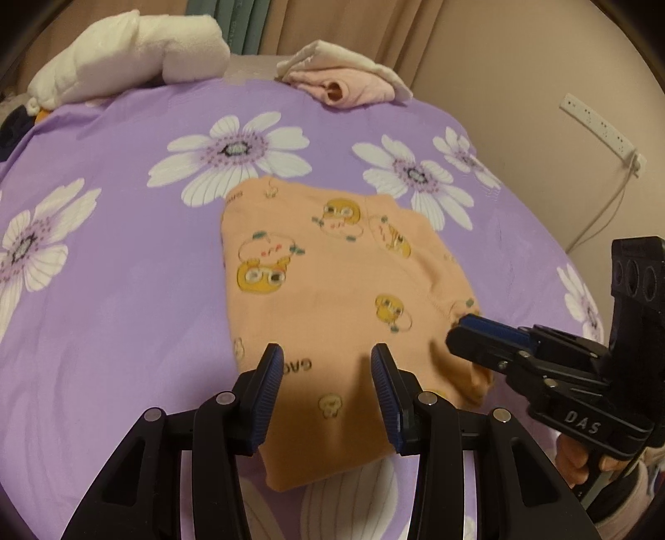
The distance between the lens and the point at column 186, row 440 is 2.4 inches.
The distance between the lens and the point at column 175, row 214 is 8.4 inches.
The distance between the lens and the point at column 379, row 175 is 13.7 inches.
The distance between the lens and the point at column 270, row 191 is 8.2 inches.
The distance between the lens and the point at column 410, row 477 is 4.8 inches.
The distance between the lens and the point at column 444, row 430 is 2.4 inches.
